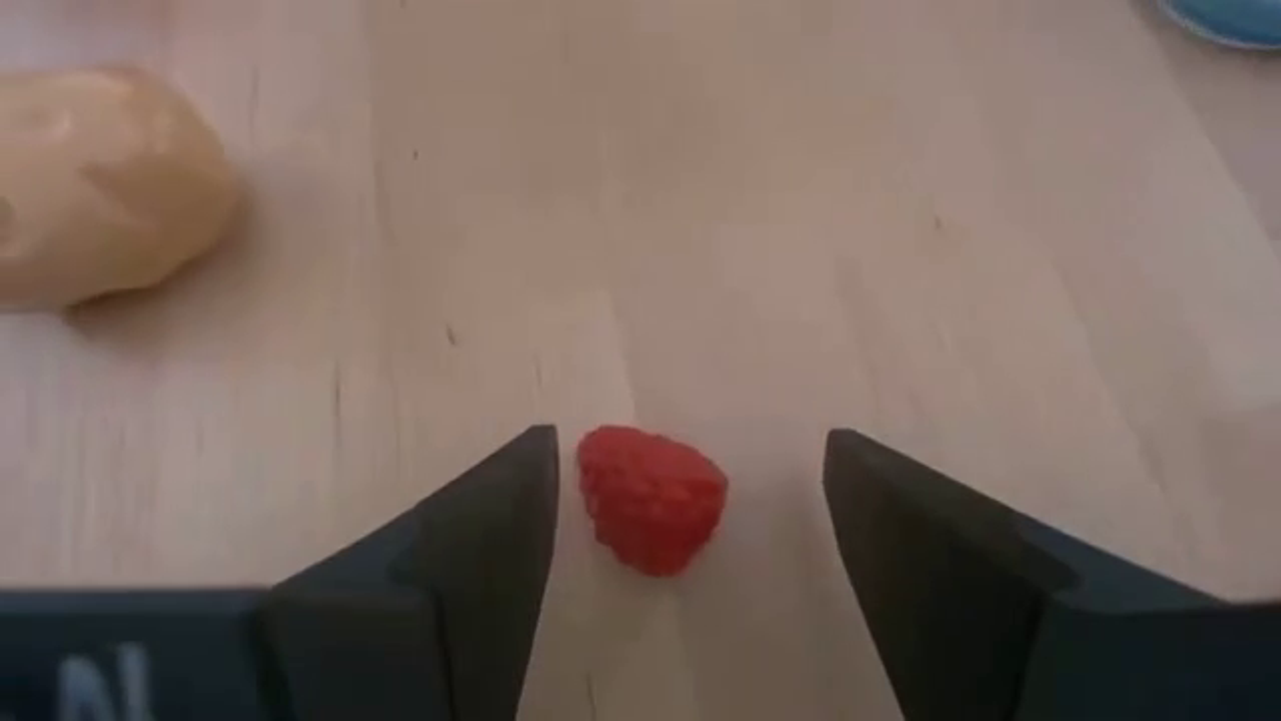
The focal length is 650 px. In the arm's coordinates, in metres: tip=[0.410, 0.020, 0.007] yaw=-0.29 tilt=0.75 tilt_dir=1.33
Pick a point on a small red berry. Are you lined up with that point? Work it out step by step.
Small red berry: pixel (655, 497)
Where the gripper would land if lowered vertically: (700, 469)
Gap right in the picture ≈ -0.008 m
Gap up in the picture ≈ -0.005 m
Picture right, in the arm's axes = (cos(yaw), sin(yaw)) = (cos(-0.29), sin(-0.29)) = (0.958, -0.286)
Picture up, in the arm's axes = (-sin(yaw), cos(yaw)) = (0.286, 0.958)
Move = gap right × picture right + gap up × picture up = -0.008 × (0.958, -0.286) + (-0.005) × (0.286, 0.958) = (-0.009, -0.003) m
Target = tip + move = (0.410, 0.020) + (-0.009, -0.003) = (0.401, 0.017) m
Length of the move = √((-0.009)² + (-0.003)²) = 0.009 m
Lined up (within 0.02 m)? 0.009 < 0.02, so yes
